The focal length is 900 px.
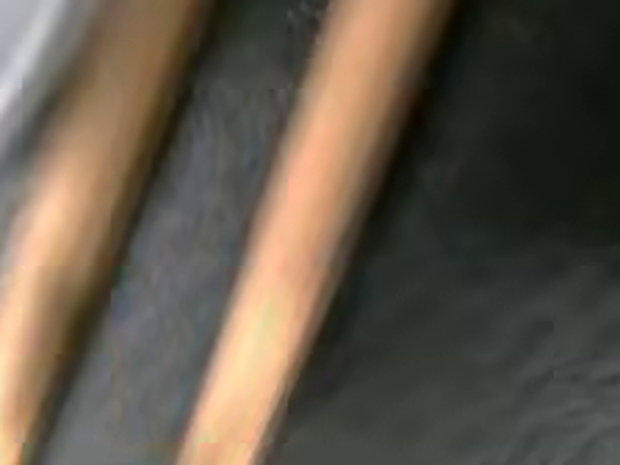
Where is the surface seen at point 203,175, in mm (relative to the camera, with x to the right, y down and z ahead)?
(-11, -6, 97)

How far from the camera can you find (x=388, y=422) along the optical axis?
10.4 cm

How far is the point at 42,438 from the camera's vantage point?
0.405 ft

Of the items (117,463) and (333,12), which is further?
(117,463)

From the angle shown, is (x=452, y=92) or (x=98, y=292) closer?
(x=452, y=92)

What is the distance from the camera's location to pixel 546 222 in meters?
0.086

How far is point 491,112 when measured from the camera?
8.3 cm

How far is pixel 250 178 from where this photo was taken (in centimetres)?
9.5

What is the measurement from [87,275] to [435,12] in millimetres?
51

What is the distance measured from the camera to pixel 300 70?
3.44 inches

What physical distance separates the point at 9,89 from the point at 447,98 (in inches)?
1.81

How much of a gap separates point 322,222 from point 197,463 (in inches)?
1.54

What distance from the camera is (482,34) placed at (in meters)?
0.080

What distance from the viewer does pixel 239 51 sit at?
0.291 ft

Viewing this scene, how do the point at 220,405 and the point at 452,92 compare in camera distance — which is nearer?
the point at 452,92

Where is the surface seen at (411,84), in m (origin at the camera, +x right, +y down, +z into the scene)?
(0.010, -0.014, 0.084)

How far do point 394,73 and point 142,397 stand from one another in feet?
0.177

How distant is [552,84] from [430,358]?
3.4 cm

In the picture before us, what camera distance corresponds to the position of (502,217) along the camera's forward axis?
8.8 cm

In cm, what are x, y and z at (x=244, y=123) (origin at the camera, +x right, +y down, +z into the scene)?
(-0.6, -1.1, 9.2)

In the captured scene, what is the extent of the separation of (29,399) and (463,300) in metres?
0.058
